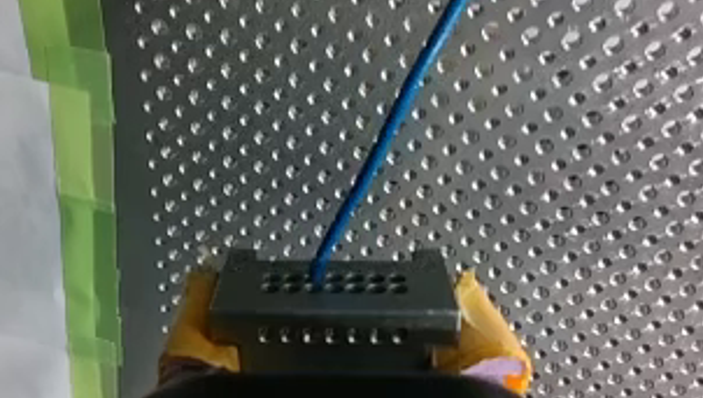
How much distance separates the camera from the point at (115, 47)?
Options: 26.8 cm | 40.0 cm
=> 40.0 cm
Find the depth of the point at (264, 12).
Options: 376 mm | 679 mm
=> 376 mm
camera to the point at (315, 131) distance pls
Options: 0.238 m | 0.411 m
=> 0.411 m
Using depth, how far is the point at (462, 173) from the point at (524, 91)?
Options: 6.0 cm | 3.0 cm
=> 6.0 cm
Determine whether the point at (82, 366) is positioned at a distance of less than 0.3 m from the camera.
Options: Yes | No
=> No
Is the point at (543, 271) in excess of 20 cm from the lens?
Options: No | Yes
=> Yes
